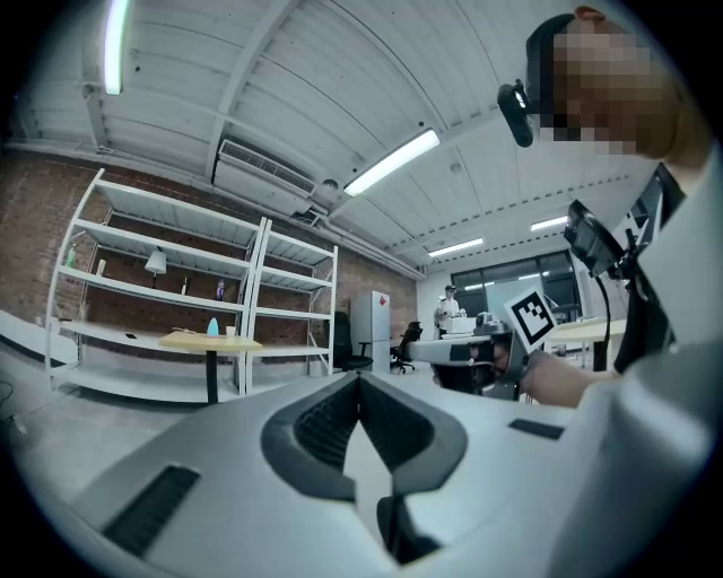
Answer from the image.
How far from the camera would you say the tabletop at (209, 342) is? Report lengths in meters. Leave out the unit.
0.769
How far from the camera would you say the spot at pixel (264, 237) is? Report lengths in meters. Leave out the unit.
1.633
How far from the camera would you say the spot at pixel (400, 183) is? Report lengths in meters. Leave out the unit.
2.250
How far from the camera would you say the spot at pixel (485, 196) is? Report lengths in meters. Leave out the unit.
2.281
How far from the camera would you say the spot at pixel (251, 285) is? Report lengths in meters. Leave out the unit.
1.471
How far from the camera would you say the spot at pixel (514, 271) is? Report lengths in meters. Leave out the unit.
3.779
